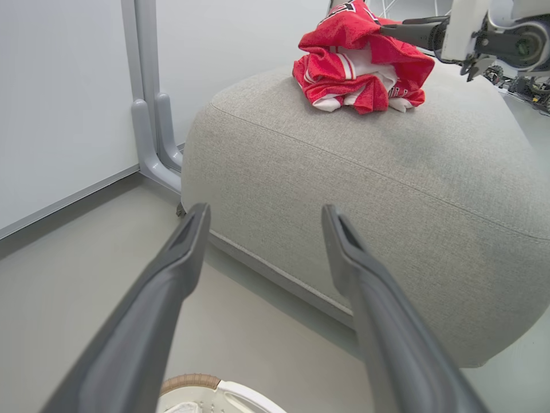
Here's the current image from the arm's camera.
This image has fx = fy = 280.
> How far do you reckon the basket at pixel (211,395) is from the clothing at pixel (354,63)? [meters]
0.444
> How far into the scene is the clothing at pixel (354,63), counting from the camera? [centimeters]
38.0
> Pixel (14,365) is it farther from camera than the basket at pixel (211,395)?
Yes.
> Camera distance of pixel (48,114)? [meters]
0.441
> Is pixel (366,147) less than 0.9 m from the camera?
Yes.
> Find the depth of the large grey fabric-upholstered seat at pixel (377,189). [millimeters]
345
